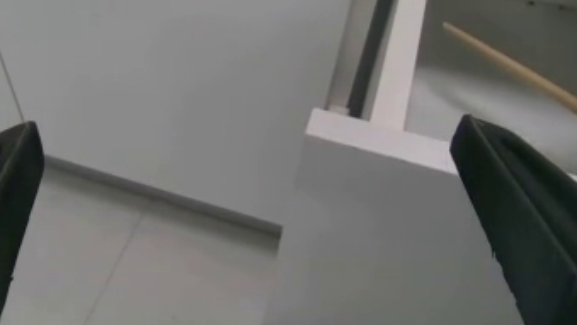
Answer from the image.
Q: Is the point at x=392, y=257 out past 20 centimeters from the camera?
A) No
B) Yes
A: B
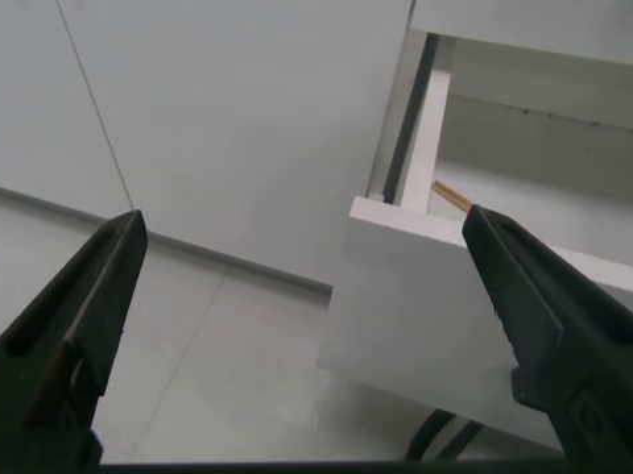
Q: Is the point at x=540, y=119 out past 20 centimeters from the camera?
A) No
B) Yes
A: B
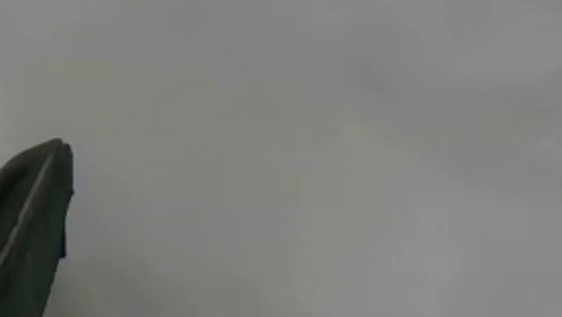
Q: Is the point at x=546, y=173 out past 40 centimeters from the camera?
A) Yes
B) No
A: B
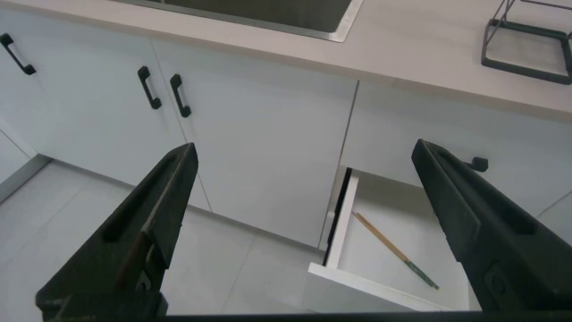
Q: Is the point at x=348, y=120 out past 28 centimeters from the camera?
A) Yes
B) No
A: A
